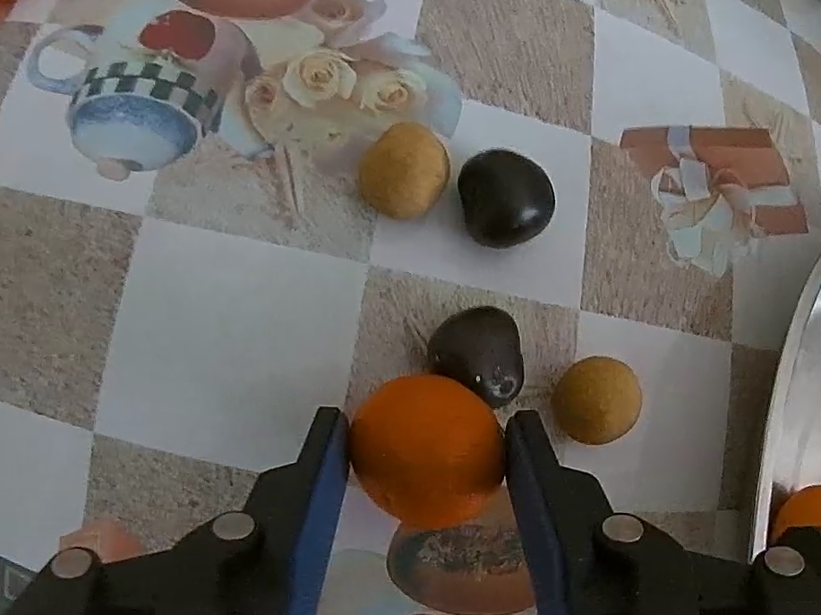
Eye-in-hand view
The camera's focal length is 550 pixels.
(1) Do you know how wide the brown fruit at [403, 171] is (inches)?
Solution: It's about 1.0 in across.
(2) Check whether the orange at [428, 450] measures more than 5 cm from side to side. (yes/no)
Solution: no
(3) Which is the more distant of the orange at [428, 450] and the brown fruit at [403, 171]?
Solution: That would be the brown fruit.
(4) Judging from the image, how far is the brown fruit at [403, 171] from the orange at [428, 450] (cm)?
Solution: It's about 7.2 cm.
